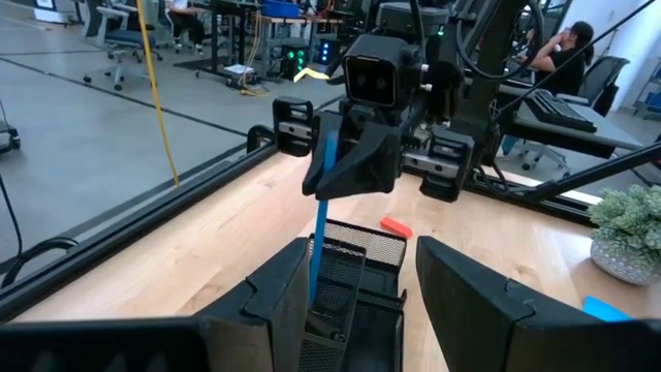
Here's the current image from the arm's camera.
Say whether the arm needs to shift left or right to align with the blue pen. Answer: left
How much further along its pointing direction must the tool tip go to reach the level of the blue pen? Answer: 0.154 metres
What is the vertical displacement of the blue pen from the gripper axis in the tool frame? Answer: 0.004 metres up
